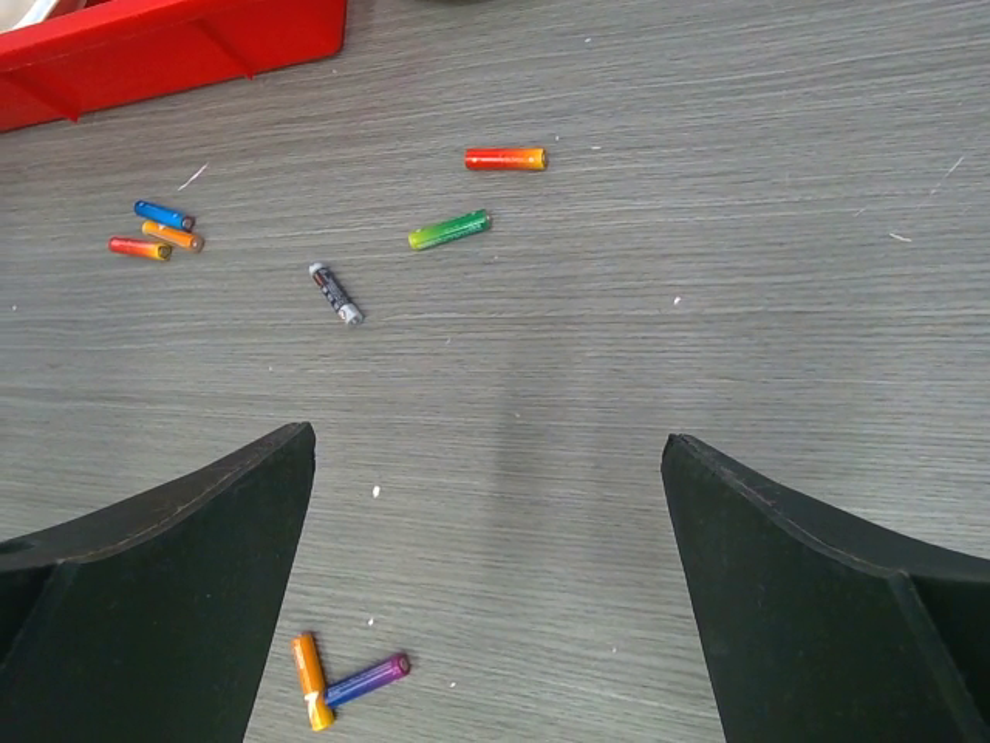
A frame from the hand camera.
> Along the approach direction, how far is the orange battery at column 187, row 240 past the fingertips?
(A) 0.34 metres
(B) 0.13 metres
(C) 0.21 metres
(C) 0.21 metres
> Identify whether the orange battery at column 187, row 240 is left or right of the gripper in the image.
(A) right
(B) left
(B) left
